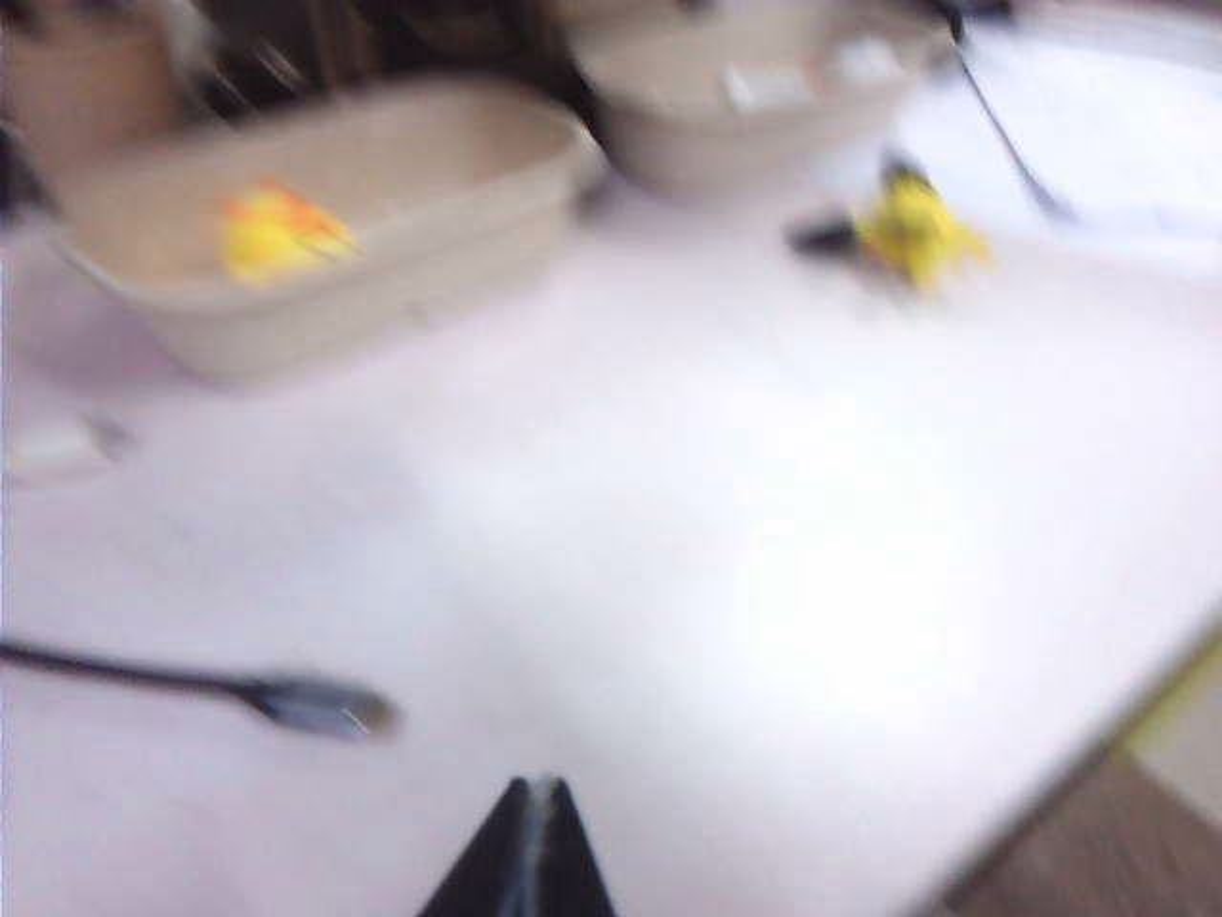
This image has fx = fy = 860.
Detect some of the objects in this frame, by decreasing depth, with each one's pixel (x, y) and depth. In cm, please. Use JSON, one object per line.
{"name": "white plastic piece", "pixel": [753, 90], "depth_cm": 47.4}
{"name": "white plastic piece", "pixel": [869, 60], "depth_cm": 43.7}
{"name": "beige plastic bin", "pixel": [447, 188], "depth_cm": 39.0}
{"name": "beige plastic bin", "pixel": [669, 119], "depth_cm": 36.4}
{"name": "yellow toy", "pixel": [909, 230], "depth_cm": 33.8}
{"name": "yellow toy", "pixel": [270, 232], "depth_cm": 30.4}
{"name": "white plastic piece", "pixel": [65, 447], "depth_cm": 26.4}

